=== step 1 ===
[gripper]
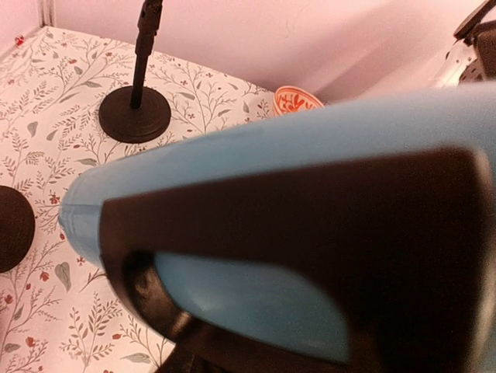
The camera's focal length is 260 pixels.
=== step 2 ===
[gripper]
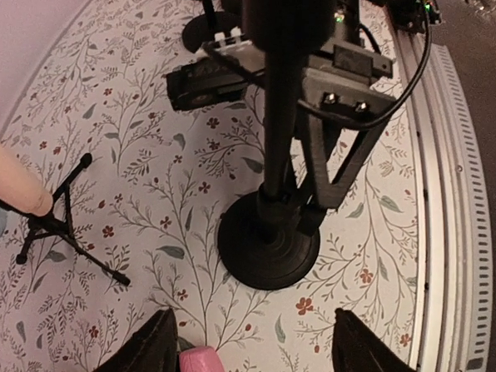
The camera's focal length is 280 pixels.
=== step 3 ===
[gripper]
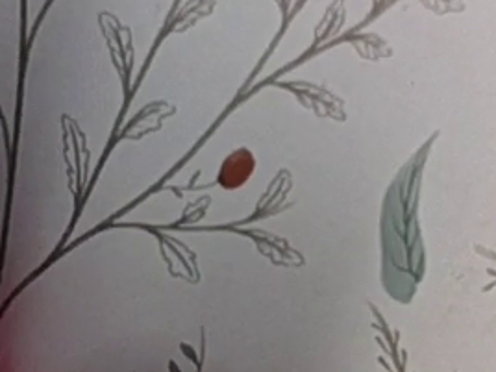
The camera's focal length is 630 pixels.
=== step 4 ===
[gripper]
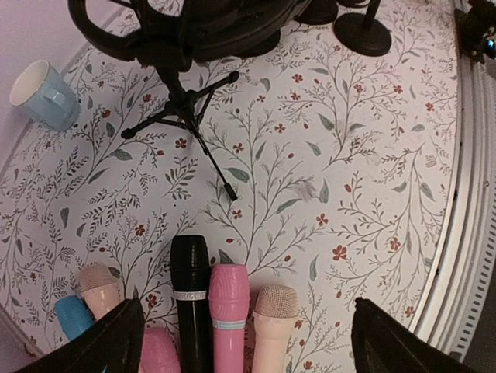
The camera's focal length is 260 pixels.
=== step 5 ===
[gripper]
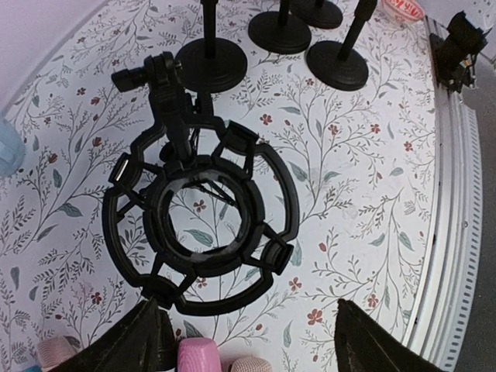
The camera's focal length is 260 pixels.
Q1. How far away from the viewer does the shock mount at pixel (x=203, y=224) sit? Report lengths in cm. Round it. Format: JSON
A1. {"answer_cm": 29}

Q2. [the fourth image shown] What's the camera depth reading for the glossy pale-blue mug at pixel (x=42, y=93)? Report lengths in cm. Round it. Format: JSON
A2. {"answer_cm": 28}

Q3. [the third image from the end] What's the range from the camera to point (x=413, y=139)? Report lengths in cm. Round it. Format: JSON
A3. {"answer_cm": 11}

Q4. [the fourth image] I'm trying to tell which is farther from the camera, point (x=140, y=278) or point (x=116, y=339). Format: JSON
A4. {"answer": "point (x=140, y=278)"}

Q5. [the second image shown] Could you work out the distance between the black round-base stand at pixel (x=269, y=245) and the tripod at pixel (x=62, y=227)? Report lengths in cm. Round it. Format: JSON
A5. {"answer_cm": 25}

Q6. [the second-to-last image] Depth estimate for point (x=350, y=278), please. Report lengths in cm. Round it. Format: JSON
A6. {"answer_cm": 29}

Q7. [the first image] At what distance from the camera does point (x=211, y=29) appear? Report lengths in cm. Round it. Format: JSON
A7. {"answer_cm": 48}

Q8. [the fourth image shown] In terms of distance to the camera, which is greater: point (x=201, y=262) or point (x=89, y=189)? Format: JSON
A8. {"answer": "point (x=89, y=189)"}

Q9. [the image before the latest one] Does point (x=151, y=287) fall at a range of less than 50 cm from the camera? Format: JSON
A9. {"answer": true}

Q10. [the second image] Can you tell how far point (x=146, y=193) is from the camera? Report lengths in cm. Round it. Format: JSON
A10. {"answer_cm": 34}

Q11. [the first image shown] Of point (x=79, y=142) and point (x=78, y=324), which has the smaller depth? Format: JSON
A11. {"answer": "point (x=78, y=324)"}

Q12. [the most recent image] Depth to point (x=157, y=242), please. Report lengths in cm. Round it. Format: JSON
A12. {"answer_cm": 12}

